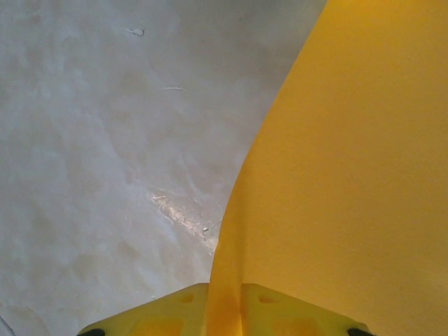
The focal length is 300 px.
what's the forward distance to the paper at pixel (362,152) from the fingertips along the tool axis That'd be 3.0cm.
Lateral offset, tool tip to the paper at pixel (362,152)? It's 4.8cm to the right.
